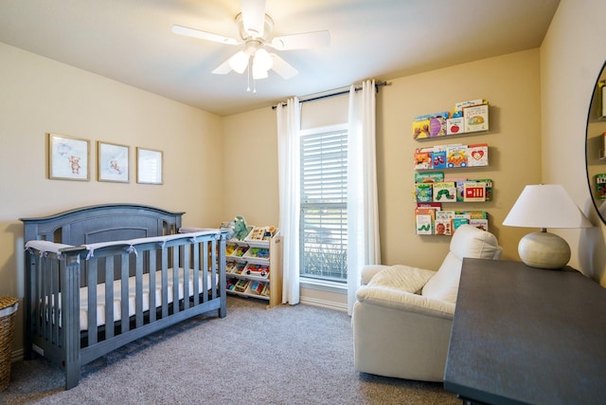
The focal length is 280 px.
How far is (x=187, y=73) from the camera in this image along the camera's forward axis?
8.77 ft

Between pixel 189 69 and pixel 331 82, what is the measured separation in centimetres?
137

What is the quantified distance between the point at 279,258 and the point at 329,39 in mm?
2359

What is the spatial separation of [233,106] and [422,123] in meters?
2.28

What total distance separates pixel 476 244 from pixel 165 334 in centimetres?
261

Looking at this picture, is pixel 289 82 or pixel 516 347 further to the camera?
pixel 289 82

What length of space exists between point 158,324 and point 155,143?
194 cm

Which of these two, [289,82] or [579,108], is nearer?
[579,108]

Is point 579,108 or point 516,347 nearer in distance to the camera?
point 516,347

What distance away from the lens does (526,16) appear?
1.89 m

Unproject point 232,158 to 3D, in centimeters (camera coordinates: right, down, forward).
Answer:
(-99, -61, 396)

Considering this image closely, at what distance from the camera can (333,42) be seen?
219 centimetres

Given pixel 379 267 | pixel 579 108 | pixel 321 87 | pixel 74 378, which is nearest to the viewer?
pixel 579 108

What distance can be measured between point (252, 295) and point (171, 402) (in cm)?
171

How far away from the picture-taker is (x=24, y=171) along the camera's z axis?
2238mm

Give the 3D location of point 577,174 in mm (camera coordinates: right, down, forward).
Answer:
(1523, -153, 1576)

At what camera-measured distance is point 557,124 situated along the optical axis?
191 cm

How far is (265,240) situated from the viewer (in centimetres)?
329

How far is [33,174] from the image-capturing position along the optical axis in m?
2.29

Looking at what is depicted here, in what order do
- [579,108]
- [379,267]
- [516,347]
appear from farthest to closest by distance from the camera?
[379,267], [579,108], [516,347]

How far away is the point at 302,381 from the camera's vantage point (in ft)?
6.02

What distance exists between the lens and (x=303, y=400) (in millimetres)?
1655

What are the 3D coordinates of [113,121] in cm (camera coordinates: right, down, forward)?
(-188, -80, 281)
